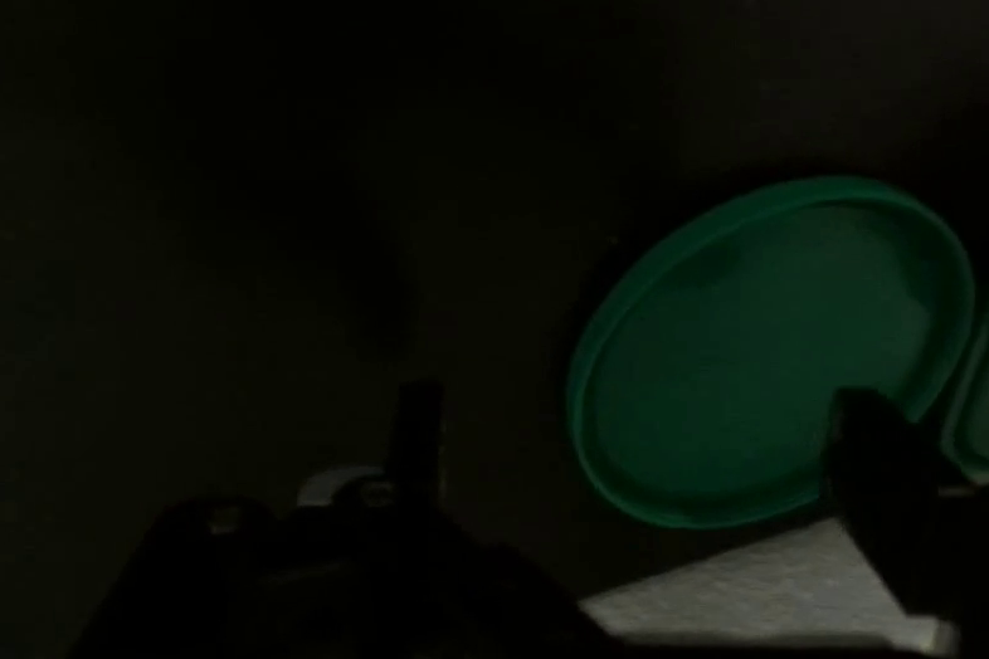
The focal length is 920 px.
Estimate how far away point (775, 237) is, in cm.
16.9
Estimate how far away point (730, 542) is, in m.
0.23
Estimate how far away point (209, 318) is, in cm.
15.5
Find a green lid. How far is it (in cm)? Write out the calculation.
Pixel: (795, 301)
Opposite edges: (594, 484), (934, 215)
Apparent size = sqrt((934 - 594)**2 + (484 - 215)**2) = 434 px
Physical size ~ 8.3 cm
Distance from the camera = focal length * physical size / apparent size = 920 * 8.3 / 434 = 17.6 cm
